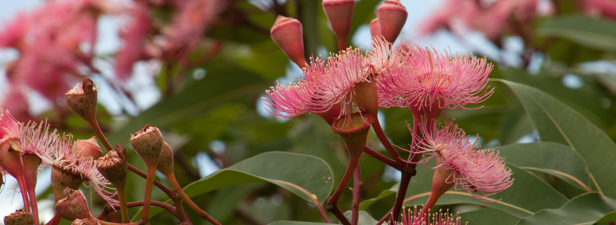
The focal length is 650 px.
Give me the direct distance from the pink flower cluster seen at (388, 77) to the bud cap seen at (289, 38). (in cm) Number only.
5.5
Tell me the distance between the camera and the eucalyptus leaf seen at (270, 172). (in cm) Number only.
27.5
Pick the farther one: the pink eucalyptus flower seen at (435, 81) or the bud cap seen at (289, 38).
bud cap
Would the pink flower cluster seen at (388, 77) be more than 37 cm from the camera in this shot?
no
